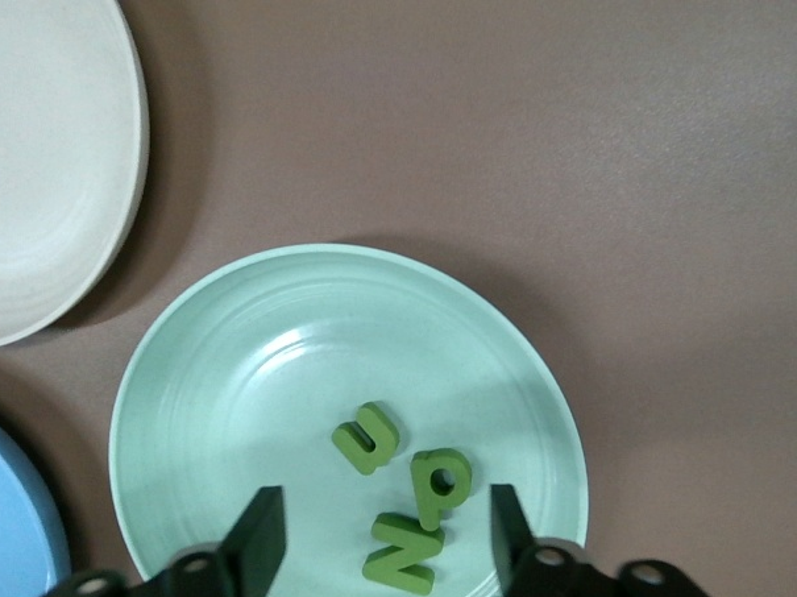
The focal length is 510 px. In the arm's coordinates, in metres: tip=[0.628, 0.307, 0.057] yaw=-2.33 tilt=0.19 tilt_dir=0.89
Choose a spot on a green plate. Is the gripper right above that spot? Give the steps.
Green plate: at (269, 352)
Going straight down, the gripper lands at: (418, 441)
Error right in the picture: about -0.064 m
Error up in the picture: about 0.038 m
Picture right, in the arm's axes = (cos(yaw), sin(yaw)) = (cos(-2.33), sin(-2.33)) = (-0.688, -0.725)
Picture up, in the arm's axes = (-sin(yaw), cos(yaw)) = (0.725, -0.688)
Move = error right * picture right + error up * picture up = -0.064 * (-0.688, -0.725) + 0.038 * (0.725, -0.688) = (0.072, 0.020) m
Goal = tip + move = (0.628, 0.307) + (0.072, 0.020) = (0.700, 0.327) m
Length of the move = sqrt(0.072^2 + 0.020^2) = 0.075 m
Lined up (within 0.02 m)? 0.075 >= 0.02, so no
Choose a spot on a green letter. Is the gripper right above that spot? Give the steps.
Green letter: at (393, 566)
Going straight down, the gripper lands at: (418, 441)
Error right in the picture: about -0.011 m
Error up in the picture: about -0.056 m
Picture right, in the arm's axes = (cos(yaw), sin(yaw)) = (cos(-2.33), sin(-2.33)) = (-0.688, -0.725)
Picture up, in the arm's axes = (-sin(yaw), cos(yaw)) = (0.725, -0.688)
Move = error right * picture right + error up * picture up = -0.011 * (-0.688, -0.725) + (-0.056) * (0.725, -0.688) = (-0.033, 0.047) m
Goal = tip + move = (0.628, 0.307) + (-0.033, 0.047) = (0.595, 0.354) m
Length of the move = sqrt((-0.033)^2 + 0.047^2) = 0.057 m
Lined up (within 0.02 m)? 0.057 >= 0.02, so no
